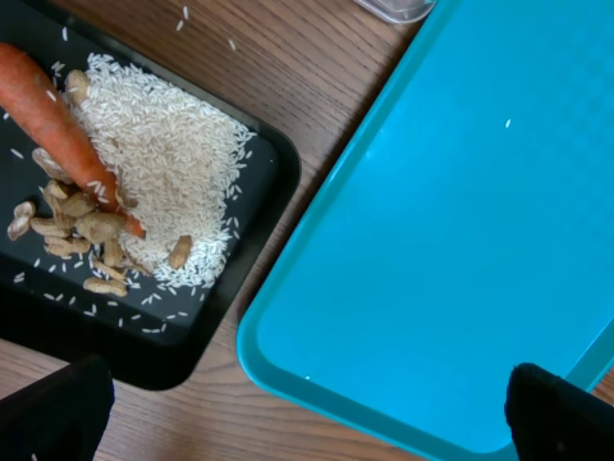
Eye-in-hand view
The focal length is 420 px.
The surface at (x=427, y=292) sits 32 centimeters from the camera.
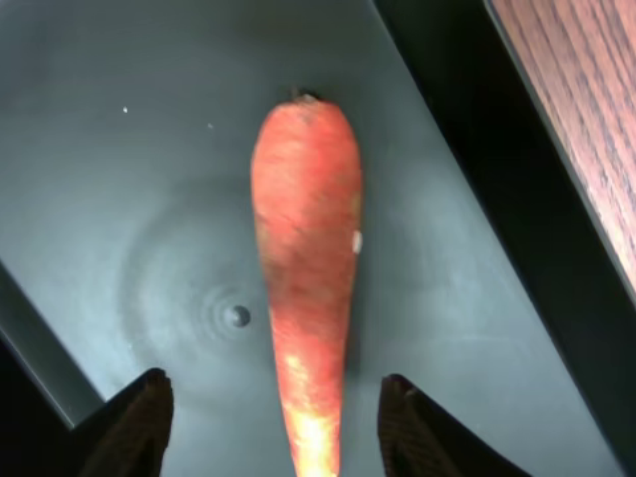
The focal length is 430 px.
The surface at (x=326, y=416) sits 13 centimeters from the camera.
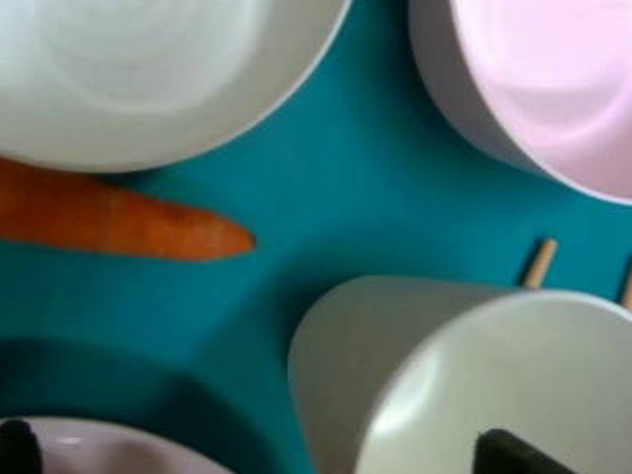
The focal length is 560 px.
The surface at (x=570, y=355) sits 13 centimeters from the camera.
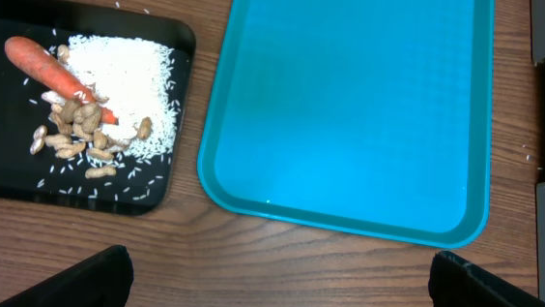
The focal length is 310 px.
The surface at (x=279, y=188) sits 32 centimeters from the camera.
